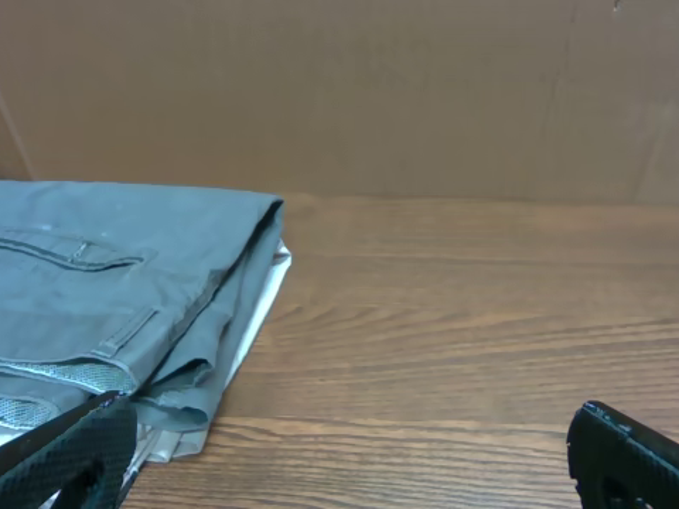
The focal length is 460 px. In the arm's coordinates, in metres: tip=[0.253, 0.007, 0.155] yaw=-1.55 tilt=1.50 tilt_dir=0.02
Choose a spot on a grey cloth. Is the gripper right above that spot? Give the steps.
Grey cloth: pixel (67, 275)
Spot straight below the gripper: below the picture
Error right in the picture ≈ -0.199 m
Error up in the picture ≈ 0.203 m
Picture right, in the arm's axes = (cos(yaw), sin(yaw)) = (cos(-1.55), sin(-1.55)) = (0.021, -1.000)
Picture up, in the arm's axes = (-sin(yaw), cos(yaw)) = (1.000, 0.021)
Move = error right × picture right + error up × picture up = -0.199 × (0.021, -1.000) + 0.203 × (1.000, 0.021) = (0.199, 0.203) m
Target = tip + move = (0.253, 0.007) + (0.199, 0.203) = (0.452, 0.210) m
Length of the move = √(0.199² + 0.203²) = 0.284 m
Lined up (within 0.02 m)? 0.284 ≥ 0.02, so no
